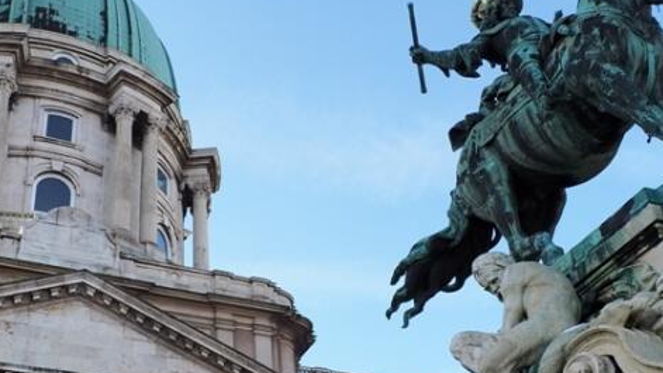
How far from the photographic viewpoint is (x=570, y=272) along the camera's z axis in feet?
16.8

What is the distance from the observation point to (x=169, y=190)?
45.7 m

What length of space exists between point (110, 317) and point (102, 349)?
0.99 m

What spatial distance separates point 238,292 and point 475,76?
93.3ft

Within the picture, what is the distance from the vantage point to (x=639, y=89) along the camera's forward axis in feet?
16.7

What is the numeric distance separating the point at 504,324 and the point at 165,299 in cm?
2931

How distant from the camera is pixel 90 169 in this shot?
137ft

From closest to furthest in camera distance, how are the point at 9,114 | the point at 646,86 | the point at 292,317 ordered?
the point at 646,86
the point at 292,317
the point at 9,114

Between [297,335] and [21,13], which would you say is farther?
[21,13]

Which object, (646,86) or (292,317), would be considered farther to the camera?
(292,317)

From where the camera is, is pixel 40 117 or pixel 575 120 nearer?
pixel 575 120

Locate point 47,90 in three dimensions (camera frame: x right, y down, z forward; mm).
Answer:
(-12136, -4089, 43008)

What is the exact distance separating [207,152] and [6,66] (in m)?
10.7

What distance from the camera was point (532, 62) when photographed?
5670 millimetres

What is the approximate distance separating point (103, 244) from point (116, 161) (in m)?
8.32

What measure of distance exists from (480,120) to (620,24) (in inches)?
46.7

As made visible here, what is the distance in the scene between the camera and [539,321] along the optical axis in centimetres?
453

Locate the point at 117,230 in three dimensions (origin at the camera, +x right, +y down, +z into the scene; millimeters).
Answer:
(-8219, 1670, 38851)

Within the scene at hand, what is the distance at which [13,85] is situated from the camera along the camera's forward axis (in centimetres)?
4119

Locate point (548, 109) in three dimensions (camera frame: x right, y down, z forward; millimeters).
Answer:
(1175, -420, 5474)

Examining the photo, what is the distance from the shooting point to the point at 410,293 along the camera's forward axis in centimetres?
641

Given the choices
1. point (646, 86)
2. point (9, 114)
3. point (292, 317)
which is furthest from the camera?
point (9, 114)

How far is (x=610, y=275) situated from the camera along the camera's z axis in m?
4.89
